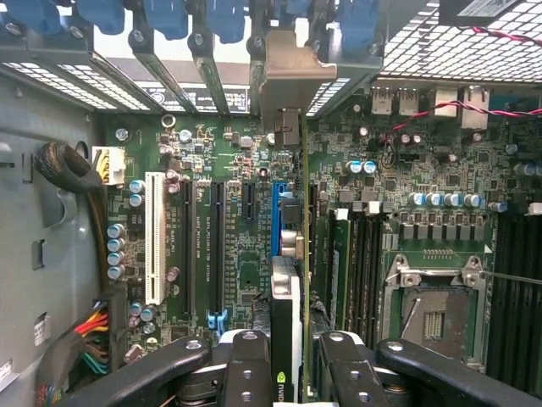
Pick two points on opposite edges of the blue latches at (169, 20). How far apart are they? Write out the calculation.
True span: about 1.2 cm
Endpoints: (147, 20), (187, 20)
Span in pixels = 187 - 147 = 40 px
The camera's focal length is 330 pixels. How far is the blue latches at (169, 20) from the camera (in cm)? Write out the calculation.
Depth = focal length * true span / span in pixels = 330 * 1.2 / 40 = 9.9 cm
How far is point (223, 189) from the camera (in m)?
0.221
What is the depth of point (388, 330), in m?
0.238
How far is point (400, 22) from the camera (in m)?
0.126
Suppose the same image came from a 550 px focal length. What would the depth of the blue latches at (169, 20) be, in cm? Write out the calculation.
Depth = focal length * true span / span in pixels = 550 * 1.2 / 40 = 16.5 cm
